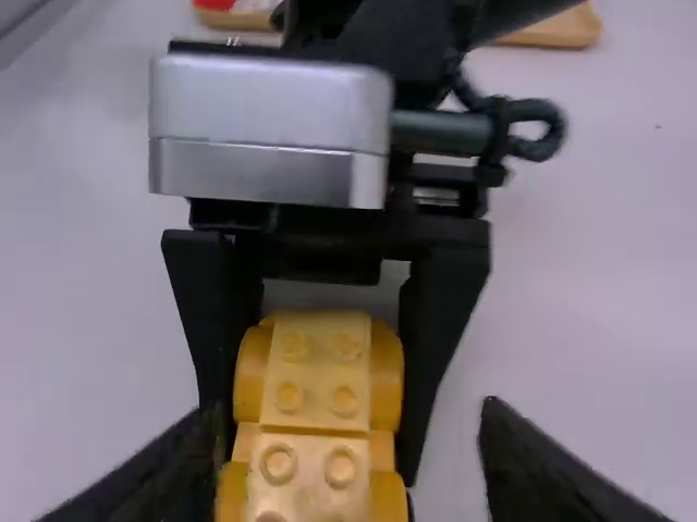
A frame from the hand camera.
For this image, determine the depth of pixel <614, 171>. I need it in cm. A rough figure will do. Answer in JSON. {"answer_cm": 27}
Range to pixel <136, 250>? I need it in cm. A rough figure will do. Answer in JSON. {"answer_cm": 21}
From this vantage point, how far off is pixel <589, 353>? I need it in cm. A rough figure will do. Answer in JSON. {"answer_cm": 19}
